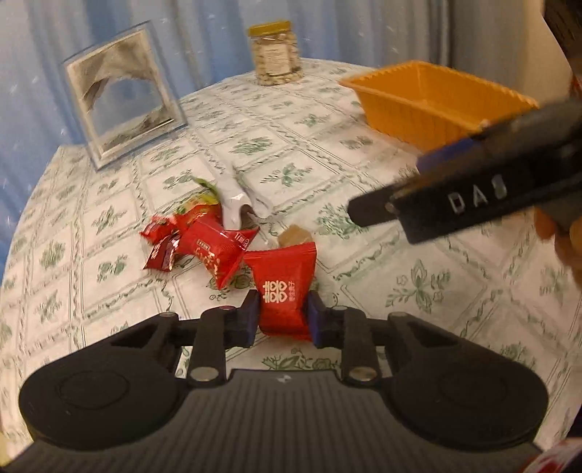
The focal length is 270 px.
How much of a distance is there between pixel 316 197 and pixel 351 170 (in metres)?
0.054

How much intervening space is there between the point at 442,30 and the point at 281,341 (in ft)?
4.819

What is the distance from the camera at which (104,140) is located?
35.2cm

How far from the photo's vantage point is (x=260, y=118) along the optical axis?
15.31 inches

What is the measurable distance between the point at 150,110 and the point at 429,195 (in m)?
0.436

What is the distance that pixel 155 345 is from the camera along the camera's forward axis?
71mm

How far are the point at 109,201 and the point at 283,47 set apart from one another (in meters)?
0.431

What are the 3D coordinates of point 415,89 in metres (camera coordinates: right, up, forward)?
(0.213, 0.228, 0.361)

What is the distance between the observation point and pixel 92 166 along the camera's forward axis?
406mm

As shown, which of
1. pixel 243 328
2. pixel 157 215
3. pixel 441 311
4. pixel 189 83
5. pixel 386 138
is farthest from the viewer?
pixel 189 83

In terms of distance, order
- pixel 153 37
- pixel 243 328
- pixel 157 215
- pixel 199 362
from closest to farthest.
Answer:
pixel 199 362 → pixel 243 328 → pixel 157 215 → pixel 153 37

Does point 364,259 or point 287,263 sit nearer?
point 287,263

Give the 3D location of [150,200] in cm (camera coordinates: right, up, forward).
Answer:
(-15.5, 3.5, 28.9)

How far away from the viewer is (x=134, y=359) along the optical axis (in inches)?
2.37

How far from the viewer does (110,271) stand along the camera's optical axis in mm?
222

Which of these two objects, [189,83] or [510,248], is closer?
[510,248]

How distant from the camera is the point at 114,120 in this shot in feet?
1.151

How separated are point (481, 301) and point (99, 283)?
31.9 cm

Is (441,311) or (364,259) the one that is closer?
(441,311)

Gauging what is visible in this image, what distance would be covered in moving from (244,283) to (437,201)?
0.147 meters

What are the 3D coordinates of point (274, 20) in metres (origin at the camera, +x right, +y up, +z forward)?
(-0.030, 0.627, 0.635)

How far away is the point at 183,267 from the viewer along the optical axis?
212 millimetres

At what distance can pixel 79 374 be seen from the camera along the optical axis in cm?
4.8
